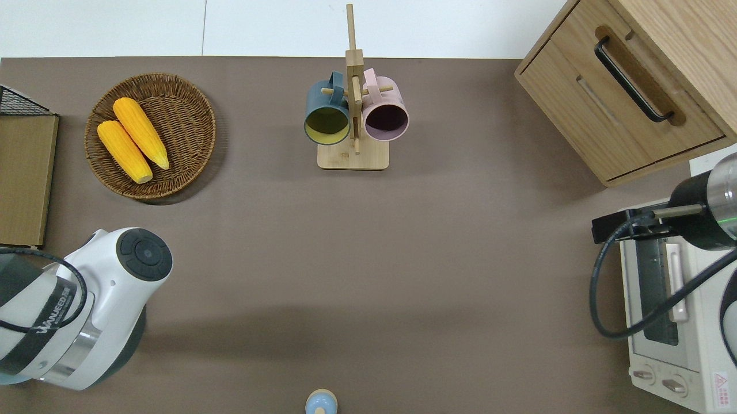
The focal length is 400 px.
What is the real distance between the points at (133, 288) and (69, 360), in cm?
8.5
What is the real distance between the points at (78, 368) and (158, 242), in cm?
15.0
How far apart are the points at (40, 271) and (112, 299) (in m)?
0.073
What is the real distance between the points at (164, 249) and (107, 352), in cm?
12.4
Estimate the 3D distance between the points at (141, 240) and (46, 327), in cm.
12.0
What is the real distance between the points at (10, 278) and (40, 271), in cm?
3.6
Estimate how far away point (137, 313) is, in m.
0.452
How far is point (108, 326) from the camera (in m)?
0.426
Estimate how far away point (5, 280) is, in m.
0.371
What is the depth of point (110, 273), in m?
0.434
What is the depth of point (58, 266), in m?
0.497
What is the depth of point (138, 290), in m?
0.445
